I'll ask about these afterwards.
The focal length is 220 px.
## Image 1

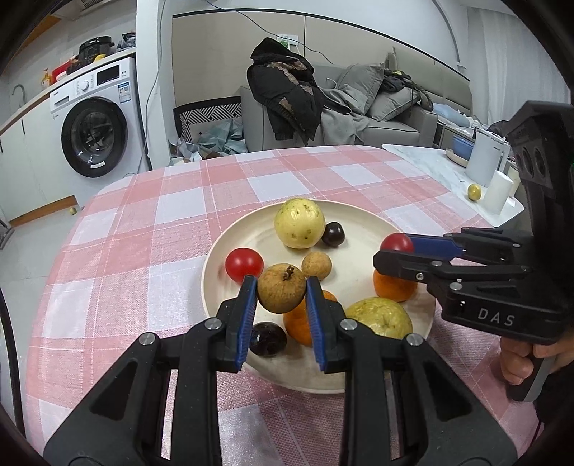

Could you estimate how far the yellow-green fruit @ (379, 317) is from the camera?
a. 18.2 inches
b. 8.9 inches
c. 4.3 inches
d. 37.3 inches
c.
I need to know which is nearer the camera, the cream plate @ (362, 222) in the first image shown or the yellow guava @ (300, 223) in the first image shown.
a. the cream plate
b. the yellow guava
b.
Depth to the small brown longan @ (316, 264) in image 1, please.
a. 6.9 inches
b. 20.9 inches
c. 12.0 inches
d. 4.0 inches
a.
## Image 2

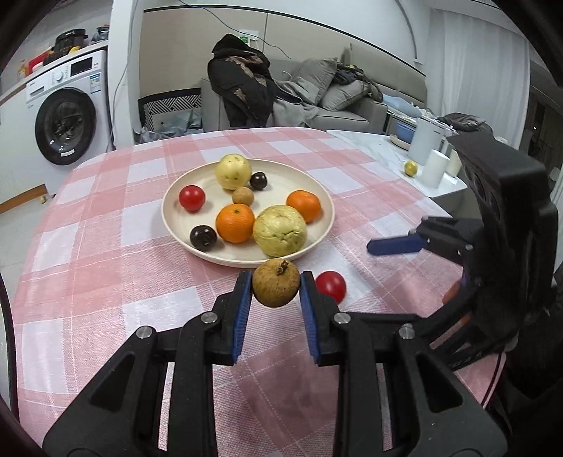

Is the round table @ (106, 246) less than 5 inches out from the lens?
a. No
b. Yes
a.
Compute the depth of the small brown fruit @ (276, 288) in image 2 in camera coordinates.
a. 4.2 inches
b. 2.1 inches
a.
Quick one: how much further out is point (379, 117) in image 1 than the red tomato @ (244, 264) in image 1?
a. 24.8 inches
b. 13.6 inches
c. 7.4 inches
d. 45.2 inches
d.
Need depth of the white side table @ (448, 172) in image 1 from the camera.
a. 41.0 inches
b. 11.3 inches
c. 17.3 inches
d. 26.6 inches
d.
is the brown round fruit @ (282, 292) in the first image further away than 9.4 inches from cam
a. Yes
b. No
b.
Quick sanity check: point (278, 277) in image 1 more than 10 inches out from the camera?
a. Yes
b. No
b.
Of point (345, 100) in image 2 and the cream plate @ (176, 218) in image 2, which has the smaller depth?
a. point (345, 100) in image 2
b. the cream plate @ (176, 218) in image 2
b.
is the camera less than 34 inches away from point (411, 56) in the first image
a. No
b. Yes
a.
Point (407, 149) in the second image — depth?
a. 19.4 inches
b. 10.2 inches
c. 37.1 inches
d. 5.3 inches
c.
